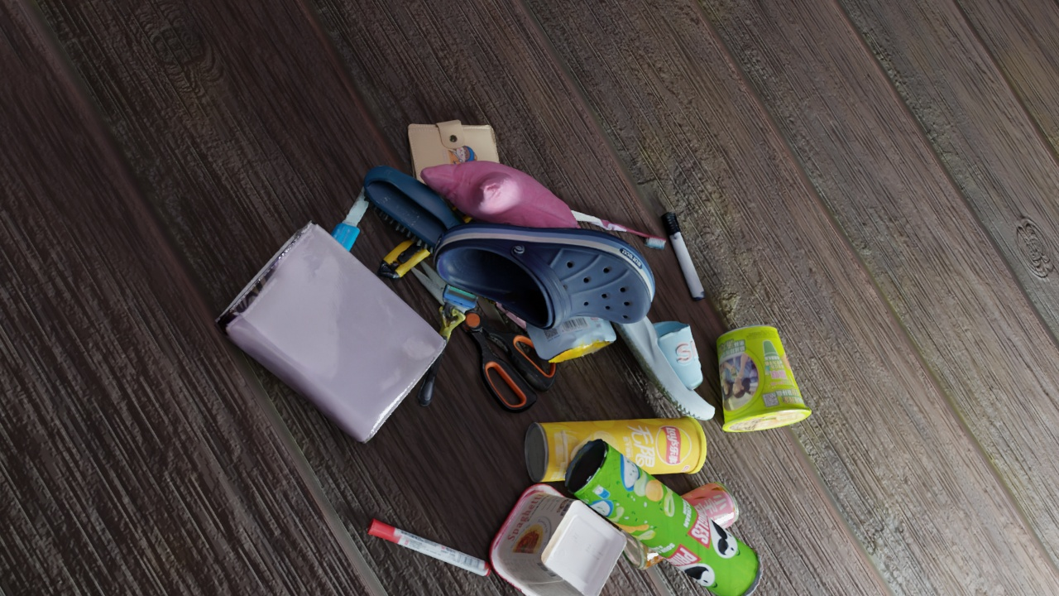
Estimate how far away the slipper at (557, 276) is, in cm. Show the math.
Edges: (437, 272), (655, 284)
Real size across the view ≈ 24.0 cm
Apparent size = sqrt((655 - 437)^2 + (284 - 272)^2) = 218 px
Focal length ≈ 760 px
Depth = focal length * real size / apparent size = 760 * 24.0 / 218 = 83.7 cm
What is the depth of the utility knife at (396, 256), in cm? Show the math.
Edges: (384, 277), (464, 215)
Real size across the view ≈ 12.4 cm
Apparent size = sqrt((464 - 384)^2 + (277 - 215)^2) = 101 px
Depth = focal length * real size / apparent size = 760 * 12.4 / 101 = 93.3 cm
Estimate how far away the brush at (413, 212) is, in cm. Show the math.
Edges: (368, 171), (445, 233)
Real size across the view ≈ 11.5 cm
Apparent size = sqrt((445 - 368)^2 + (233 - 171)^2) = 99 px
Depth = focal length * real size / apparent size = 760 * 11.5 / 99 = 88.3 cm
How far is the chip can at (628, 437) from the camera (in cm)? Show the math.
Edges: (524, 453), (706, 445)
Real size across the view ≈ 22.0 cm
Apparent size = sqrt((706 - 524)^2 + (453 - 445)^2) = 182 px
Depth = focal length * real size / apparent size = 760 * 22.0 / 182 = 91.9 cm
